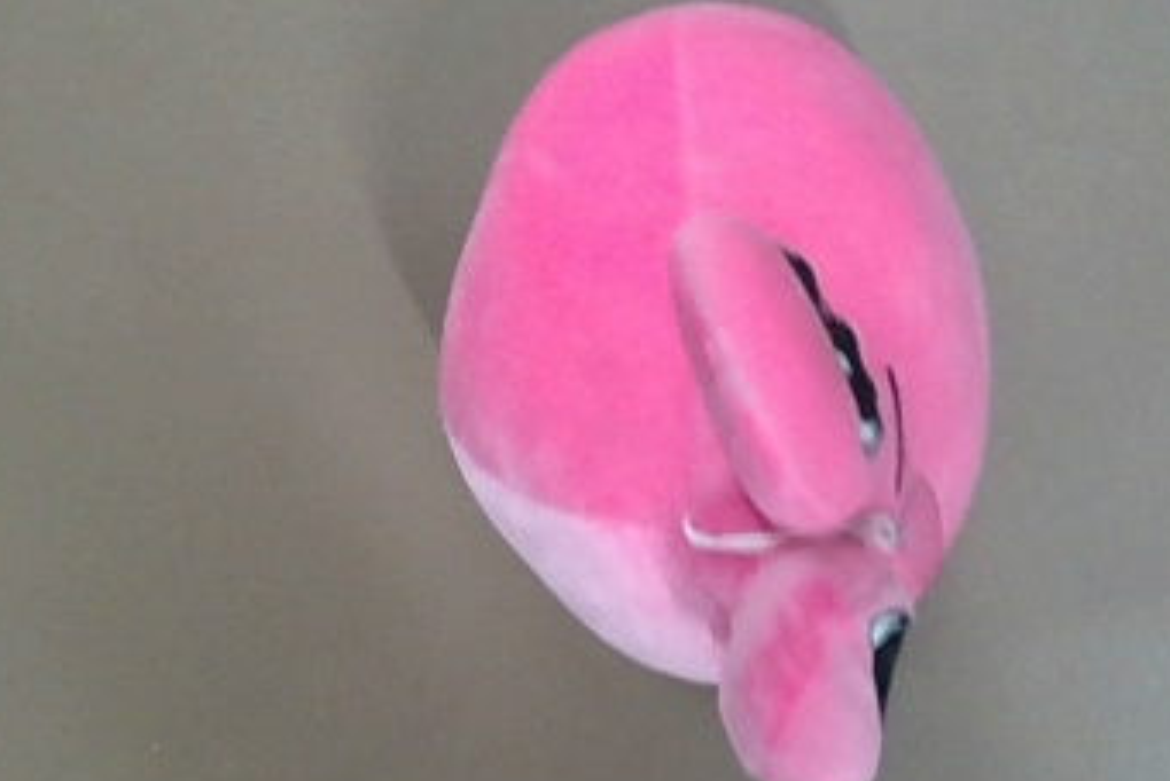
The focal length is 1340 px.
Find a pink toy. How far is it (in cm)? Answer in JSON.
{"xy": [717, 321], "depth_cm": 24.5}
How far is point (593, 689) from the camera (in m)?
0.476
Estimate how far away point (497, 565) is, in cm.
46.5
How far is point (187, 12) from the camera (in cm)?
41.6
